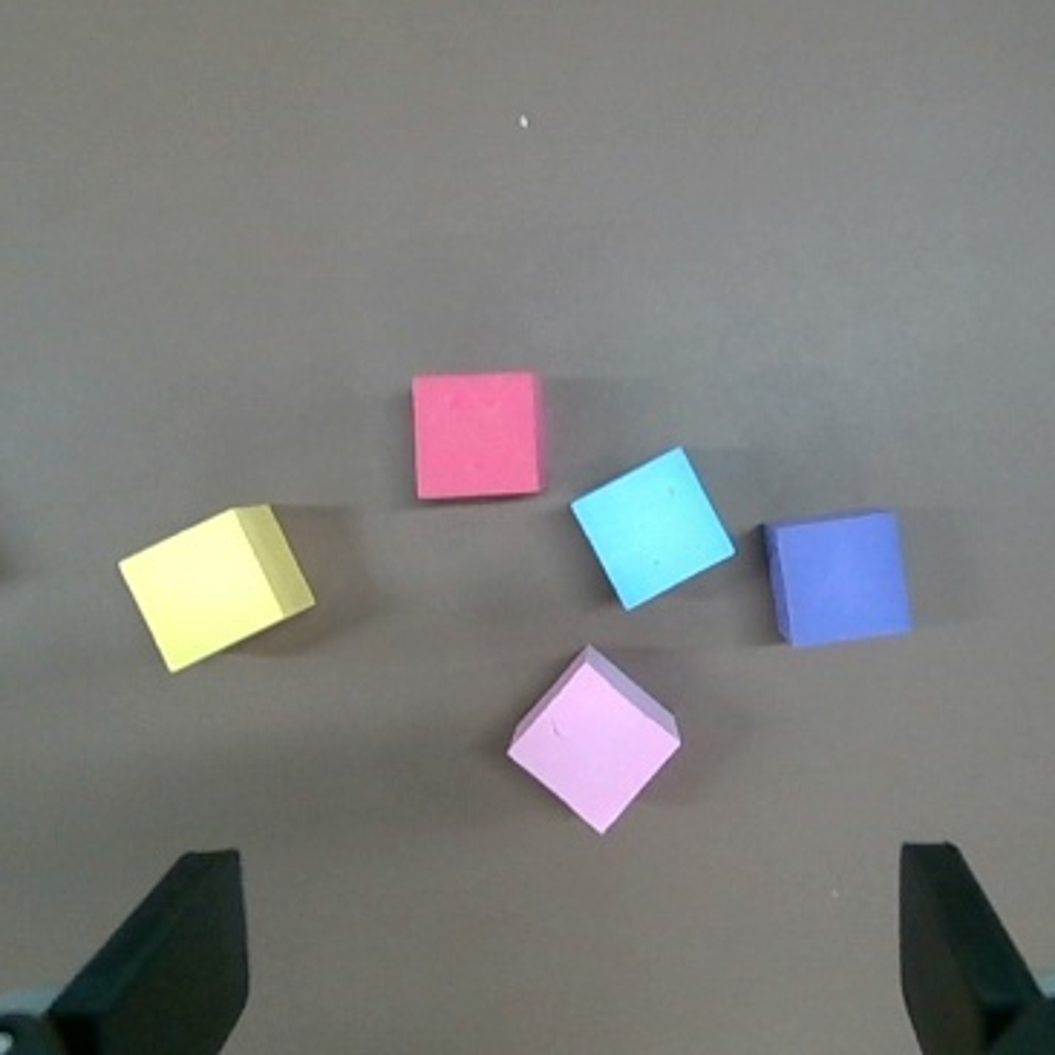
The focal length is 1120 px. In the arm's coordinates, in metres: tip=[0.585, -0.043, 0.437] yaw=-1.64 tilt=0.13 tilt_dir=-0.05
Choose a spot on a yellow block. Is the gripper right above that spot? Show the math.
Yellow block: at (220, 583)
Spot straight below the gripper: (621, 593)
Error right in the image ≈ -0.195 m
Error up in the image ≈ 0.009 m
Image right, in the arm's axes = (cos(yaw), sin(yaw)) = (cos(-1.64), sin(-1.64)) = (-0.069, -0.998)
Image up, in the arm's axes = (-sin(yaw), cos(yaw)) = (0.998, -0.069)
Move = error right × image right + error up × image up = -0.195 × (-0.069, -0.998) + 0.009 × (0.998, -0.069) = (0.022, 0.194) m
New position = tip + move = (0.585, -0.043) + (0.022, 0.194) = (0.607, 0.151) m
Distance to move = √(0.022² + 0.194²) = 0.195 m
Lined up (within 0.02 m)? 0.195 ≥ 0.02, so no
